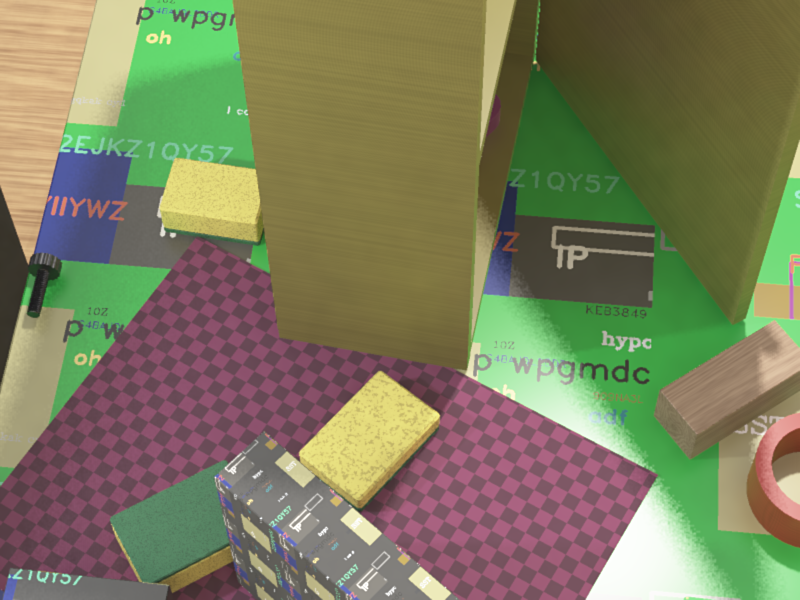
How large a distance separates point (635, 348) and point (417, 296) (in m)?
0.220

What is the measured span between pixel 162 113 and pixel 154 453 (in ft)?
1.180

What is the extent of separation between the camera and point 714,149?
1.447 meters

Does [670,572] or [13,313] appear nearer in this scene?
[670,572]

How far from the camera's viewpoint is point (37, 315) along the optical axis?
156.4 cm

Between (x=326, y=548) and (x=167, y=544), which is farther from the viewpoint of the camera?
(x=167, y=544)

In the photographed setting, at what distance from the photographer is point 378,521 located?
147.2 centimetres

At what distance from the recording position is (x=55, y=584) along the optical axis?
4.490 feet

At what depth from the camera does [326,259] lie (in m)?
1.437

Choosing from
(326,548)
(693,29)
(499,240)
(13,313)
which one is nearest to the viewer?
(326,548)

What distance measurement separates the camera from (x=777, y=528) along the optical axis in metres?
1.449

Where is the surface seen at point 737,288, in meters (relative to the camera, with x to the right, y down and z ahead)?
(0.287, -0.010, 1.520)

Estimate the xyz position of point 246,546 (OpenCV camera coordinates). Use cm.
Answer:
(-11.5, 18.5, 134.5)

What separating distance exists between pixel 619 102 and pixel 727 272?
18.2 cm

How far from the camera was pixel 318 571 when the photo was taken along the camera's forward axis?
124.2 cm

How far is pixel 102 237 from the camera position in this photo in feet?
5.324

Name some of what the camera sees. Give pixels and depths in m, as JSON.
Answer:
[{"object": "bolt", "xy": [42, 274], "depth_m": 1.580}]

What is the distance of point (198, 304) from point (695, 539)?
1.566 feet
